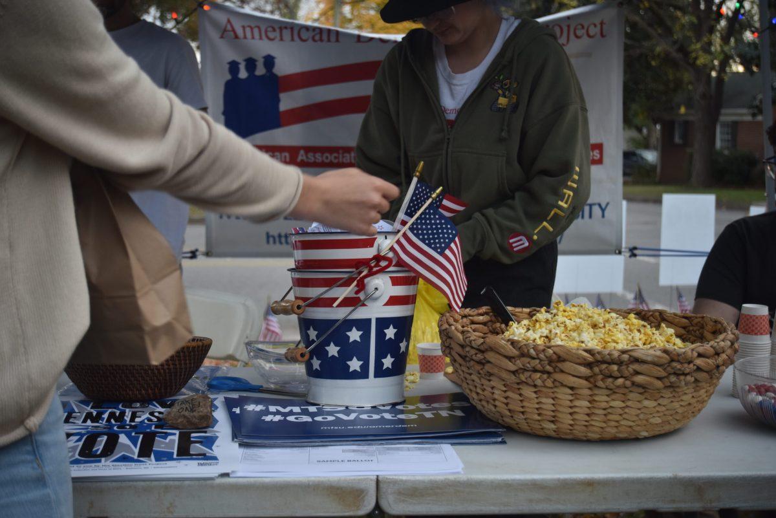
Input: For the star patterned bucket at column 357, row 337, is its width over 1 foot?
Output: Nope
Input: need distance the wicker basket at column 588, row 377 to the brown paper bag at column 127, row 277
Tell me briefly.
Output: Looks like 2.1 feet.
